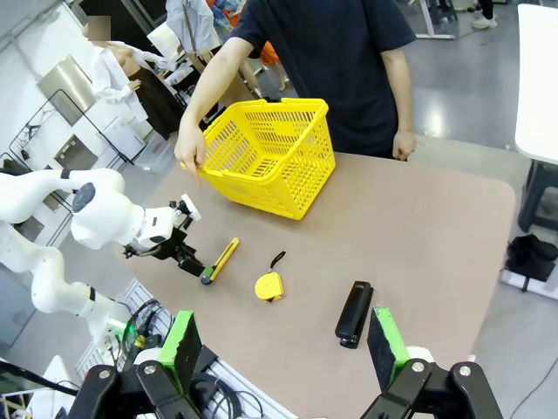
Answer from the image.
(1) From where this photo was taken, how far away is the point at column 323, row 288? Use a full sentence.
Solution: The point at column 323, row 288 sits 24.4 inches from the camera.
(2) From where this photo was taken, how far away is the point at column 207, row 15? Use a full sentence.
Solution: The point at column 207, row 15 sits 67.9 inches from the camera.
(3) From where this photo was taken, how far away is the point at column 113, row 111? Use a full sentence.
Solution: The point at column 113, row 111 sits 143.5 inches from the camera.
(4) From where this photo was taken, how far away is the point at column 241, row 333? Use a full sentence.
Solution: The point at column 241, row 333 sits 25.2 inches from the camera.
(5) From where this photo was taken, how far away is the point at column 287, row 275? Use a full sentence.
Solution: The point at column 287, row 275 sits 26.8 inches from the camera.
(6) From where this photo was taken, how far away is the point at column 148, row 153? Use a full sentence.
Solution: The point at column 148, row 153 sits 146.4 inches from the camera.
